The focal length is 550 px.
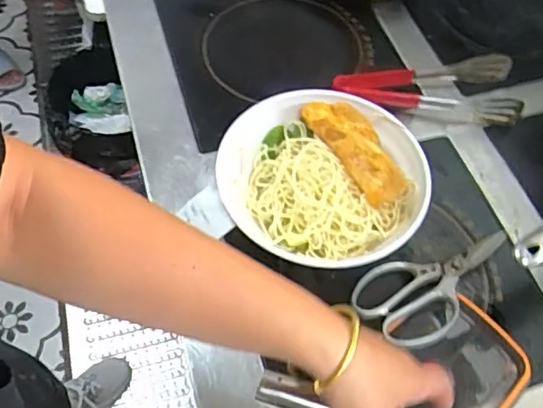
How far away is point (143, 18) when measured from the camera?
76.3 centimetres

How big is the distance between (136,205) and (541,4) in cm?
71.6

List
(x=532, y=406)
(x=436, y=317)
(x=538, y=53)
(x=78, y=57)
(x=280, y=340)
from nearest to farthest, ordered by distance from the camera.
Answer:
(x=280, y=340) < (x=532, y=406) < (x=436, y=317) < (x=538, y=53) < (x=78, y=57)

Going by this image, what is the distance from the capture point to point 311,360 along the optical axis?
34.3cm

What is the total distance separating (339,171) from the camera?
1.787ft

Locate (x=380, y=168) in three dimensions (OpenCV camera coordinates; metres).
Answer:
(0.107, -0.035, 0.538)

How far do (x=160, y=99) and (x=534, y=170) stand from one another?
477mm

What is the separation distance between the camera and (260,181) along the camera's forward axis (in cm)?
57.5

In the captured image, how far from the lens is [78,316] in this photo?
1.299 meters

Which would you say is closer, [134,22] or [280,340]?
[280,340]

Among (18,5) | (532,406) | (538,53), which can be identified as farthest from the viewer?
(18,5)

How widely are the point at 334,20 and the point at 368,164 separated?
0.308 m

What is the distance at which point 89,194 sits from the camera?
321mm

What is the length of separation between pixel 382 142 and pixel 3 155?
40.3cm

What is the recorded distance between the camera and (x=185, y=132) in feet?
2.239

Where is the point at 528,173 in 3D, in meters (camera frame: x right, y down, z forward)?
(0.313, -0.037, 0.668)

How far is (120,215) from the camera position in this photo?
12.83 inches

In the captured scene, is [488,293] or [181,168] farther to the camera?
[181,168]

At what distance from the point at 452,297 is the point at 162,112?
412 mm

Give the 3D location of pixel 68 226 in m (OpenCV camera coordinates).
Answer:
(-0.115, 0.013, 0.313)

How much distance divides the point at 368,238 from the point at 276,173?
0.115 metres

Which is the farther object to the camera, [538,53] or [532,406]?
[538,53]

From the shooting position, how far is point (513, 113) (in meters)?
0.669
